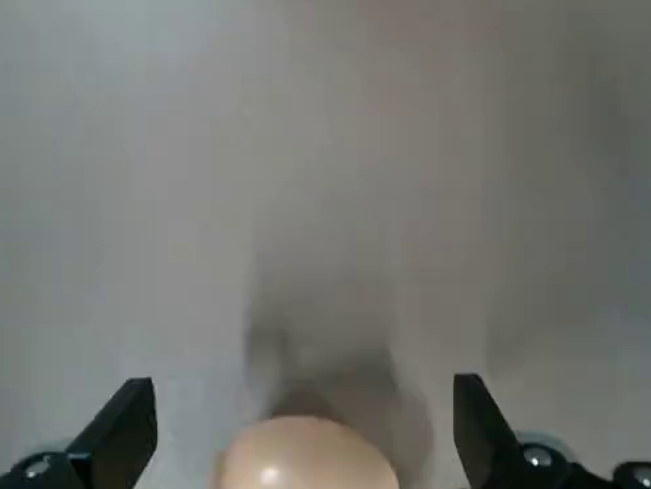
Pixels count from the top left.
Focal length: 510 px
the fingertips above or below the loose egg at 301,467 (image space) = above
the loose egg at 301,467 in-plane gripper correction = left: 0.1 cm / down: 1.9 cm
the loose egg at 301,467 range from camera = 14.2 cm
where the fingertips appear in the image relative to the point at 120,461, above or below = above
